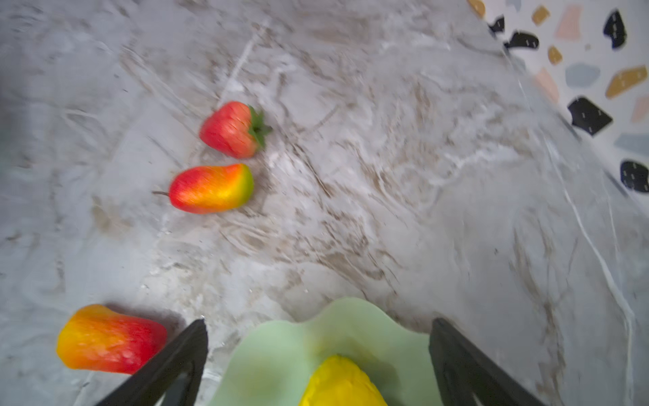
- From the camera's view, does putting your hand on the right side of the bumpy yellow fruit at column 339, row 385 and pushing move the bumpy yellow fruit at column 339, row 385 toward the red strawberry at column 233, row 131?
- yes
- Which is nearer the right edge of the frame, the red strawberry at column 233, row 131 or the bumpy yellow fruit at column 339, row 385?
- the bumpy yellow fruit
- If a robot cleared objects in order of distance from the camera, farthest first, would the red strawberry at column 233, row 131 be cleared before the bumpy yellow fruit at column 339, row 385?
- yes
- Would the bumpy yellow fruit at column 339, row 385 need a longer hook than the red strawberry at column 233, row 131 to pull it in to the camera?
- no
